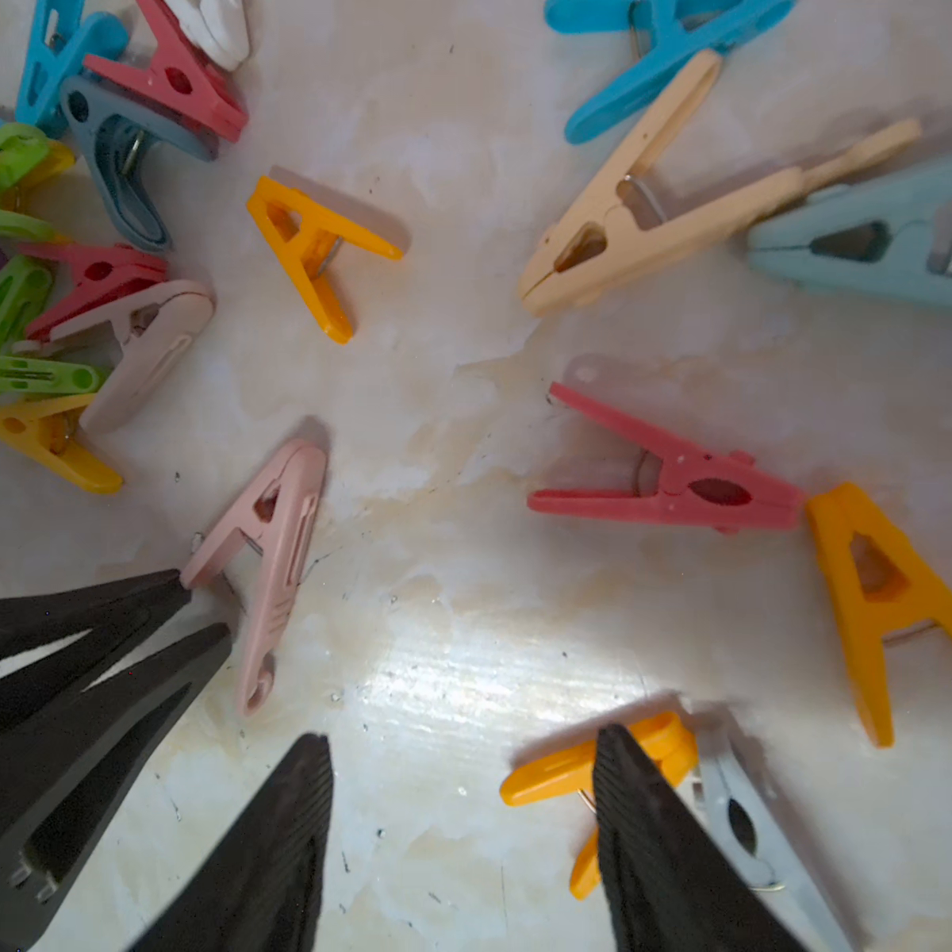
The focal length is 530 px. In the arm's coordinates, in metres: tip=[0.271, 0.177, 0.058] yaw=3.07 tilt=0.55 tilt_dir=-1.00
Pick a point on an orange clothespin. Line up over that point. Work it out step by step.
Orange clothespin: pixel (907, 600)
Going straight down, the gripper lands at: (536, 662)
Error right in the image ~ 0.078 m
Error up in the image ~ 0.026 m
Image right, in the arm's axes = (cos(yaw), sin(yaw)) = (cos(3.07), sin(3.07)) = (-0.997, 0.072)
Image up, in the arm's axes = (-sin(yaw), cos(yaw)) = (-0.072, -0.997)
Move = error right * image right + error up * image up = 0.078 * (-0.997, 0.072) + 0.026 * (-0.072, -0.997) = (-0.080, -0.020) m
Target = tip + move = (0.271, 0.177) + (-0.080, -0.020) = (0.191, 0.157) m
Length of the move = sqrt((-0.080)**2 + (-0.020)**2) = 0.082 m
Lined up before the move (within 0.02 m)? 0.082 >= 0.02, so no
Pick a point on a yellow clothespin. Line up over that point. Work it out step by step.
Yellow clothespin: pixel (304, 243)
Going straight down, the gripper lands at: (536, 662)
Error right in the image ~ -0.063 m
Error up in the image ~ 0.106 m
Image right, in the arm's axes = (cos(yaw), sin(yaw)) = (cos(3.07), sin(3.07)) = (-0.997, 0.072)
Image up, in the arm's axes = (-sin(yaw), cos(yaw)) = (-0.072, -0.997)
Move = error right * image right + error up * image up = -0.063 * (-0.997, 0.072) + 0.106 * (-0.072, -0.997) = (0.055, -0.110) m
Target = tip + move = (0.271, 0.177) + (0.055, -0.110) = (0.326, 0.067) m
Length of the move = sqrt(0.055**2 + (-0.110)**2) = 0.123 m
Lined up before the move (within 0.02 m)? 0.123 >= 0.02, so no
